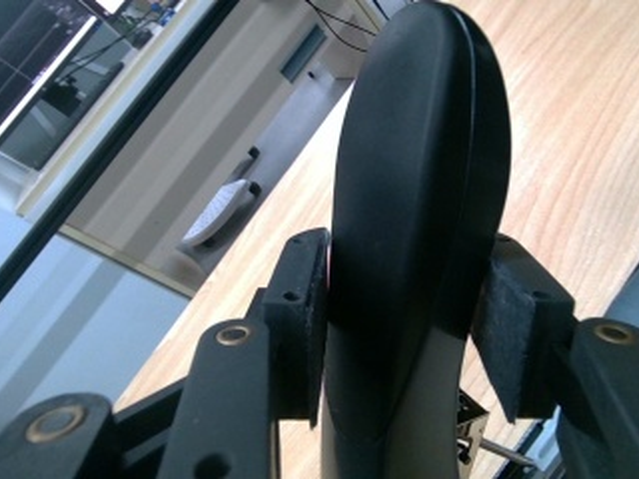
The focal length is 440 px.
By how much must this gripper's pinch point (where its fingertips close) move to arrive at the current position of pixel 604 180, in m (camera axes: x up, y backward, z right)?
(0.043, -0.134, 0.153)

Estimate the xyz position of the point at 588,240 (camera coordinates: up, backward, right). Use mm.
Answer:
(-1, -236, 153)

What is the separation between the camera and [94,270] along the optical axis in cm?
133.2

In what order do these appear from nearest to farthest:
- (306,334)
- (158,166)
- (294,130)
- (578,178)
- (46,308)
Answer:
(306,334)
(578,178)
(46,308)
(158,166)
(294,130)

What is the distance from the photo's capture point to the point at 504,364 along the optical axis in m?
0.08

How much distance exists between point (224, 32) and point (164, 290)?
85.1cm

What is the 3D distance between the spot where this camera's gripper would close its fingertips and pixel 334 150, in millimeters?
396

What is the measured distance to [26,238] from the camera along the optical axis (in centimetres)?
98.1

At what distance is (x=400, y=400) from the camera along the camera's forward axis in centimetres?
8.5

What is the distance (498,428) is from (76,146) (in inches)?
50.78

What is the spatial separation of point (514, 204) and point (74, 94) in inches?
71.23

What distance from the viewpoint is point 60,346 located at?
133.5cm

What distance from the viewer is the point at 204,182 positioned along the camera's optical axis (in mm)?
1523

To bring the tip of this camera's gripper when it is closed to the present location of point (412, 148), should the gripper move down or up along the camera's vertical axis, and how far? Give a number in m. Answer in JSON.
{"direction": "up", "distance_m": 0.024}

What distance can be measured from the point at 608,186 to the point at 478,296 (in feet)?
0.70

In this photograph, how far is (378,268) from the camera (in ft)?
0.28

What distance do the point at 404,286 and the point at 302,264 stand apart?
2.1 cm

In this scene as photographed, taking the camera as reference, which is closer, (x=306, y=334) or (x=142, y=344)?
(x=306, y=334)

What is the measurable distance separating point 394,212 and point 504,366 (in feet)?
0.12

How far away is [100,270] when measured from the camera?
4.396ft

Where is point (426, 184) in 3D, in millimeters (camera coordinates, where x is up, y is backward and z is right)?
(10, -76, 19)

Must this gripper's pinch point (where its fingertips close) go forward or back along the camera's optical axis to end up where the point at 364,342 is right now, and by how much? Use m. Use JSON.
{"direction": "back", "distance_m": 0.024}

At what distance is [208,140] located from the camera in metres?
1.49

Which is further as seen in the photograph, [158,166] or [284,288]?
[158,166]

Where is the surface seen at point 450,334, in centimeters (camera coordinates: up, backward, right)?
(-1.9, -8.5, 2.6)

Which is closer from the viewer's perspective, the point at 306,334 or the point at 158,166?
the point at 306,334

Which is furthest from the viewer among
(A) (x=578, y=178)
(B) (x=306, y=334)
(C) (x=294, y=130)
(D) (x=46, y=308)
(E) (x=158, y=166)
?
(C) (x=294, y=130)
